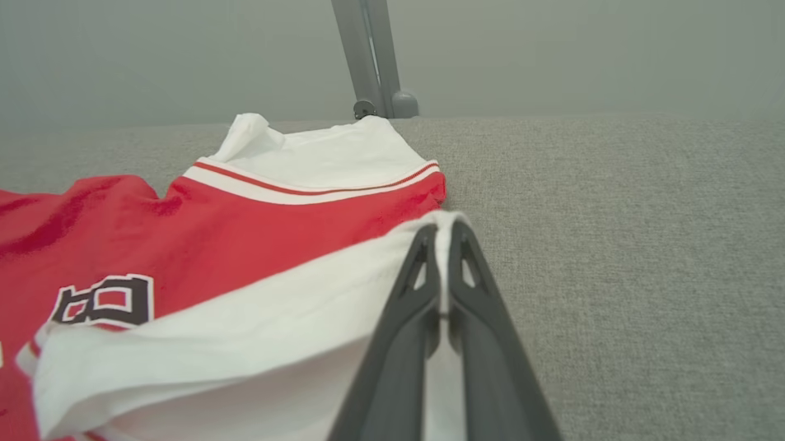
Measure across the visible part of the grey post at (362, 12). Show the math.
Real size: about 7.6 cm
Edge pixels: (335, 19), (387, 7)
Apparent size = sqrt((387 - 335)^2 + (19 - 7)^2) = 53 px
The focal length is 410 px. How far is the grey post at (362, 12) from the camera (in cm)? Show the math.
Distance = focal length * real size / apparent size = 410 * 7.6 / 53 = 58.8 cm
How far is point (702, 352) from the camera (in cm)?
15.4
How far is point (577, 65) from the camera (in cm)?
57.6
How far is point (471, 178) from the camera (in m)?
0.249
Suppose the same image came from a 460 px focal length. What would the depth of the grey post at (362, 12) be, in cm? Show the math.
Distance = focal length * real size / apparent size = 460 * 7.6 / 53 = 66.0 cm
